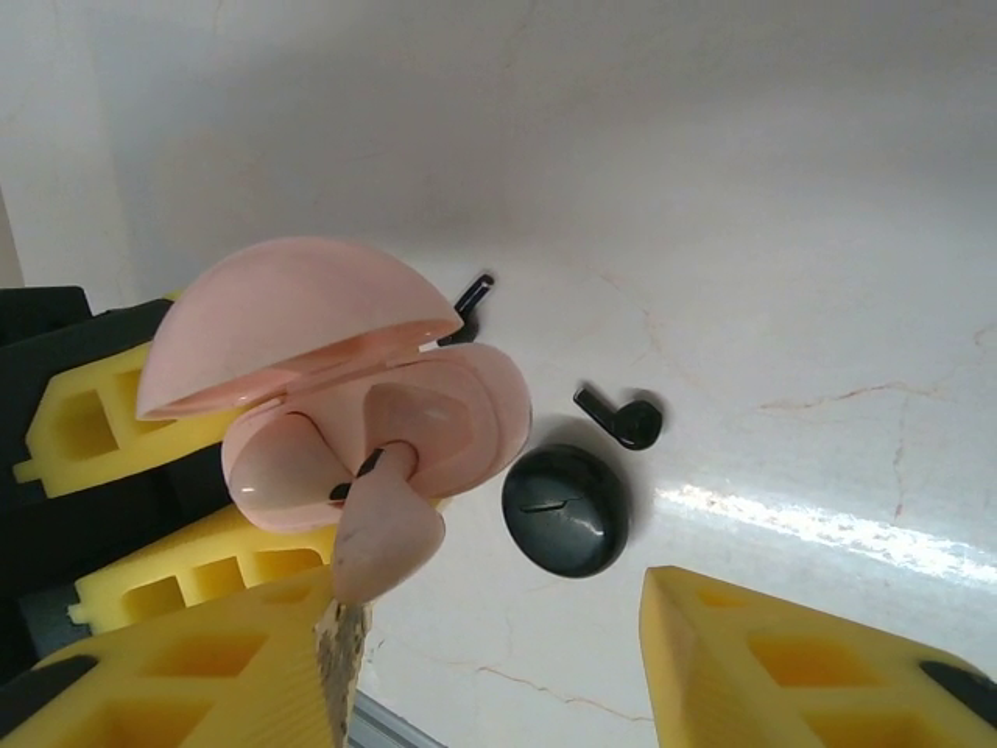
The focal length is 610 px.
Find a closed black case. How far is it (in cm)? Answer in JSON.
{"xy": [566, 510], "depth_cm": 21.1}
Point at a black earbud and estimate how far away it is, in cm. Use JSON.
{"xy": [619, 416], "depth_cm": 20.4}
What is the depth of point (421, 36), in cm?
22.3
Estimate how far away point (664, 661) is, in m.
0.082
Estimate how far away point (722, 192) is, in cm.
17.4
